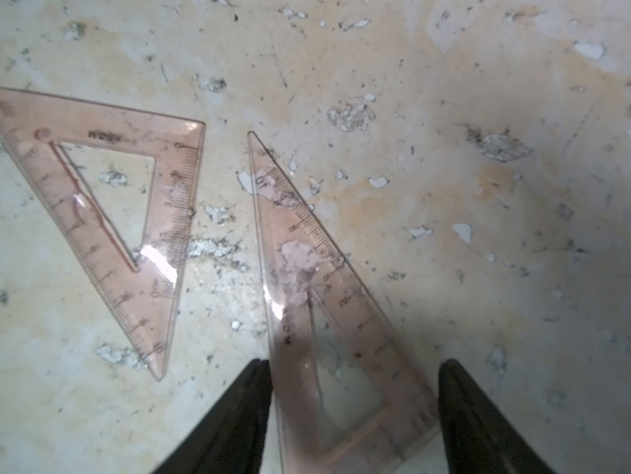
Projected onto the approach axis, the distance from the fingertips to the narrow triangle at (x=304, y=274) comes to 2.0 cm.
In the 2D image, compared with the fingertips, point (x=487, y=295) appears higher.
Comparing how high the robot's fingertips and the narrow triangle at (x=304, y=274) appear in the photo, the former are lower.
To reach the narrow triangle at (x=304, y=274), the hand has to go left.
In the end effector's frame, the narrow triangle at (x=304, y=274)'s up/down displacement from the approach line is 2.4 cm up.
